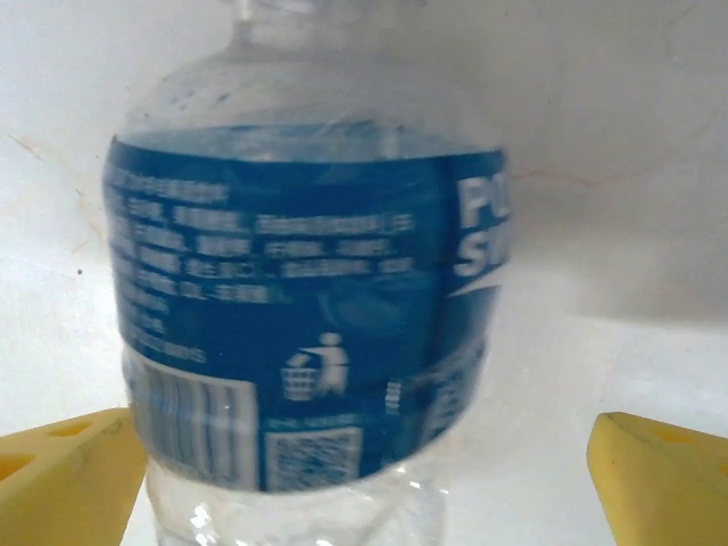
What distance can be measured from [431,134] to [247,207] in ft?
0.168

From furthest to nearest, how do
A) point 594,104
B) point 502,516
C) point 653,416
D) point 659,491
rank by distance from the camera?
point 502,516 > point 653,416 > point 594,104 > point 659,491

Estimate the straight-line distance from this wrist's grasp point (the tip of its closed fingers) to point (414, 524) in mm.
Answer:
75

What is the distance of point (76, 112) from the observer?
109 mm

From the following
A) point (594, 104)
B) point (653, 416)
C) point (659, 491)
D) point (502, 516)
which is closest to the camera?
point (659, 491)

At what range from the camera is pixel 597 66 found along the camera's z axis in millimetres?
93

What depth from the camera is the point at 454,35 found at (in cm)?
9.4

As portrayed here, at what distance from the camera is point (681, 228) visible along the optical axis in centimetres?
10.3

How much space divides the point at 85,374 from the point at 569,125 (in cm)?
15.4

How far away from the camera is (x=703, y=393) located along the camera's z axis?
118mm

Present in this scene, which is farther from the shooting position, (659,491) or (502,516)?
(502,516)

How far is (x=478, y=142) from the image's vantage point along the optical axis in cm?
9.9

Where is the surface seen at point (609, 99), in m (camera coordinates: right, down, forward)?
(0.053, -0.037, 0.095)

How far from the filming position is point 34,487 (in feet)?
0.210

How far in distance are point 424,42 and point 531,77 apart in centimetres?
2.4

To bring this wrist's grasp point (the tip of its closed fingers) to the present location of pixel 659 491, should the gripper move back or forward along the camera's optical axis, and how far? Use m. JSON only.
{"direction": "back", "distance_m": 0.021}

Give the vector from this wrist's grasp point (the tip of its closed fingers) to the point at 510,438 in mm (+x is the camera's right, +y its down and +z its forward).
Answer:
(42, 15, 37)

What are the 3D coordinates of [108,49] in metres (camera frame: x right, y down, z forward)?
(-0.059, -0.052, 0.102)

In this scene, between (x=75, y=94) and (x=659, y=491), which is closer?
(x=659, y=491)

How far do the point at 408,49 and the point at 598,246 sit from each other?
0.064 m

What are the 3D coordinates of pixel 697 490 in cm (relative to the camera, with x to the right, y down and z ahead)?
(5.0, 3.2, 6.5)

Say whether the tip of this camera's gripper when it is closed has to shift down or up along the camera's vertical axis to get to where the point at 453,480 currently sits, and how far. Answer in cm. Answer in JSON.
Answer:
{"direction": "down", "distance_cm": 3.2}

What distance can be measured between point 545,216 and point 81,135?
0.116 metres

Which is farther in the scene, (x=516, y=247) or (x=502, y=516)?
(x=502, y=516)

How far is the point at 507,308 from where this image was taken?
4.55 inches

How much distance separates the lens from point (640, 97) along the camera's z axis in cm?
9.4

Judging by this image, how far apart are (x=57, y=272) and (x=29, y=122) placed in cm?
4.1
